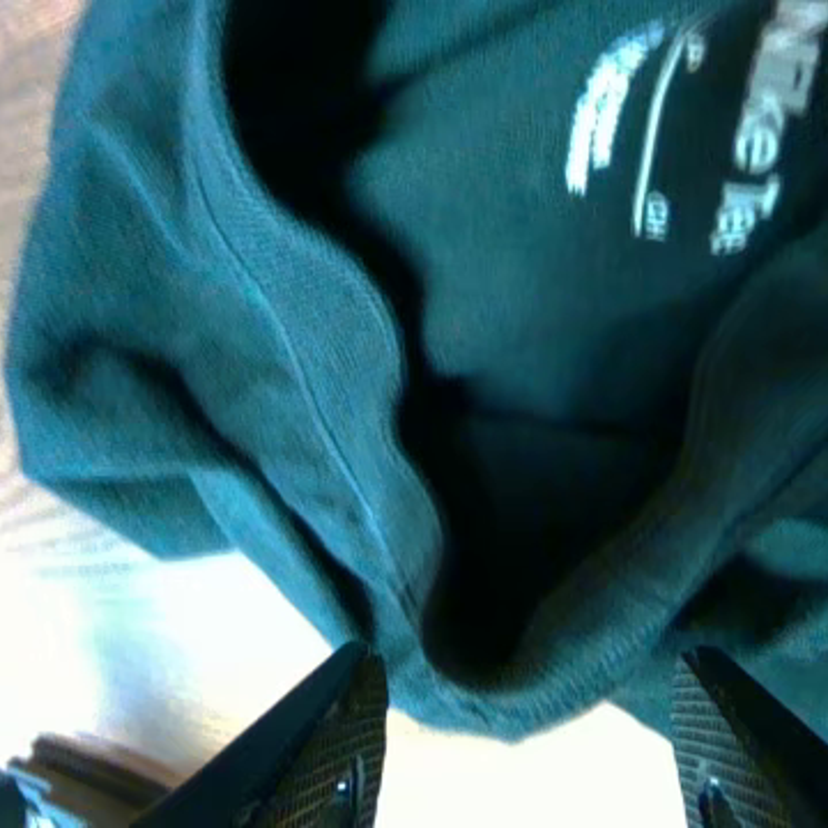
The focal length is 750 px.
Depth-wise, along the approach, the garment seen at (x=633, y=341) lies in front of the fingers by 2 inches.
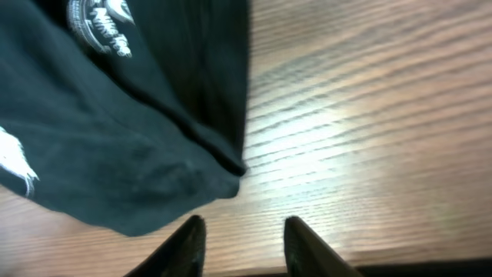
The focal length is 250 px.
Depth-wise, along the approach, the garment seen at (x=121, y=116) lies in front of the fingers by 2 inches.
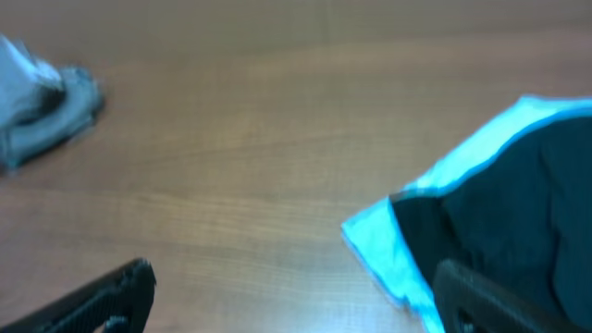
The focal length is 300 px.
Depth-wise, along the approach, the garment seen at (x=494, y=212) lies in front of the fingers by 8 inches.
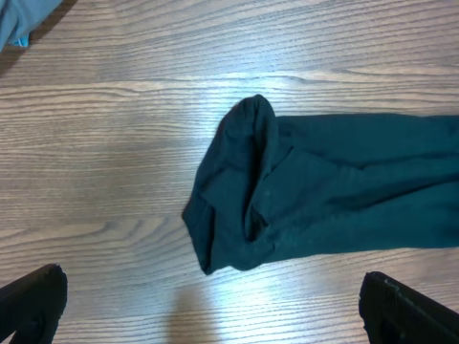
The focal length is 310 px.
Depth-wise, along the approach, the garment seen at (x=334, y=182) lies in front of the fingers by 10 inches.
